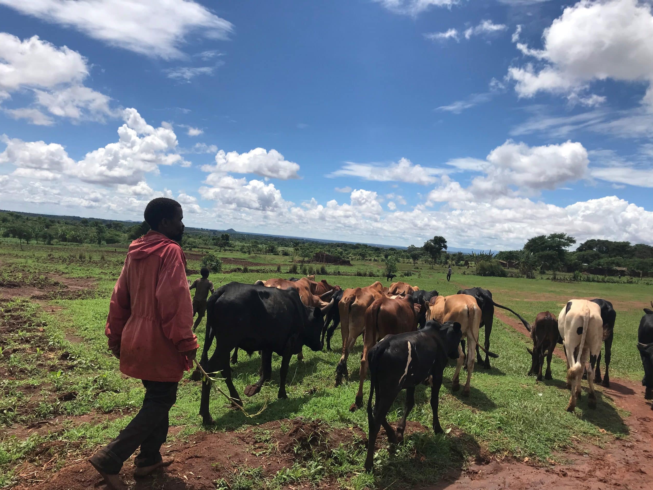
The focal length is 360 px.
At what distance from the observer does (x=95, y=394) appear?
6462 millimetres

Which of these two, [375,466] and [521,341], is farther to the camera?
[521,341]

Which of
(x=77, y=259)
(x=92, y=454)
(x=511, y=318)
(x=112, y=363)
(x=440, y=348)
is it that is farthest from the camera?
(x=77, y=259)

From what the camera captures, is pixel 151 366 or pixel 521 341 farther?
pixel 521 341

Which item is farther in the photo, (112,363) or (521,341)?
(521,341)

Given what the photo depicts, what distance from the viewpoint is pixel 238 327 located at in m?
6.15

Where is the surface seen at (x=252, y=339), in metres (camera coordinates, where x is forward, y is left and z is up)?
(6.42, 1.32, -1.68)

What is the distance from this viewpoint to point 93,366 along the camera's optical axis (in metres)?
7.93

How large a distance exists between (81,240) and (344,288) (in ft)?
175

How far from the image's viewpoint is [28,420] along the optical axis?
5413 mm

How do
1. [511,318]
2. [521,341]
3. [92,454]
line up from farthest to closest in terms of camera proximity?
[511,318], [521,341], [92,454]

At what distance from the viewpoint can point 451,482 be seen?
4.64 m

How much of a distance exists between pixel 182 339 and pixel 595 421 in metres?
7.54

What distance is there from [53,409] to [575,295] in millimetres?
36273

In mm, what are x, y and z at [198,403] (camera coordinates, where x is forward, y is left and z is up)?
(6437, 2284, -2838)

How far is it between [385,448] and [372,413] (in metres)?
0.56

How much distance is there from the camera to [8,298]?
48.5 feet

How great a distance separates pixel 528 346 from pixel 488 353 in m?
5.36

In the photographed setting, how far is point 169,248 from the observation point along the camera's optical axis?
3824 millimetres

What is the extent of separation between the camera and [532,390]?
804cm

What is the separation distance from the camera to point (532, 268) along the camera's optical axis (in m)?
60.5

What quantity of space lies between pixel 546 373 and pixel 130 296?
968 cm

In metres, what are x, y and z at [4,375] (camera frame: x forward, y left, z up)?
(7.13, 6.34, -2.57)
